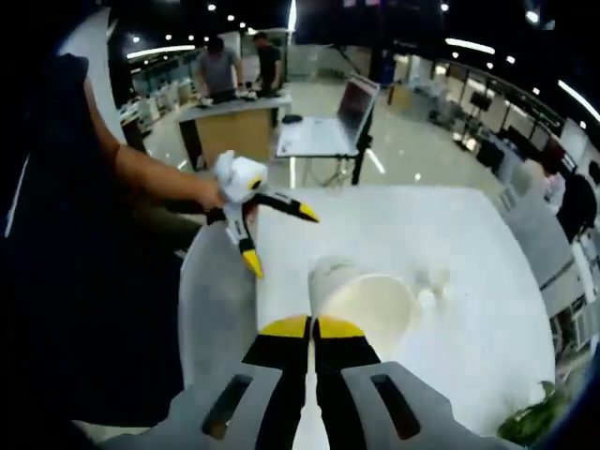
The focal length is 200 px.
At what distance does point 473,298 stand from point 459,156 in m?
4.023

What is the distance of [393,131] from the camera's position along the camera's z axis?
327.7 cm

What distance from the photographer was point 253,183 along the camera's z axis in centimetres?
28.7

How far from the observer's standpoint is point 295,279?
0.480 metres

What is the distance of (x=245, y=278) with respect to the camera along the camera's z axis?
0.467 metres

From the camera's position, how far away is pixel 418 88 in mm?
3617

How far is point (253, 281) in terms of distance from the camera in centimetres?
48.7

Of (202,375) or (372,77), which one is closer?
(202,375)

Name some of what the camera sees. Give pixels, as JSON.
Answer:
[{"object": "paper cup", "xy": [366, 298]}]

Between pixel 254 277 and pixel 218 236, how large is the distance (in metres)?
0.147

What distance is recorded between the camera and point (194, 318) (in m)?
0.293

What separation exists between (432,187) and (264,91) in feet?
6.232

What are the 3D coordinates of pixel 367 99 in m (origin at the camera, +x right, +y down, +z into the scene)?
(0.176, -0.385, 0.490)

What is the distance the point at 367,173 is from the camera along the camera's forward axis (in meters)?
2.248

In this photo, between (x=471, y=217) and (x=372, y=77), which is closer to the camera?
(x=372, y=77)

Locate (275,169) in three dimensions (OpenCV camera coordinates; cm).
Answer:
(-37.1, -63.7, 207.2)

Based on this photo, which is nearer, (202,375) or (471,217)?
(202,375)

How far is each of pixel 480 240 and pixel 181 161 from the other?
353.5 centimetres
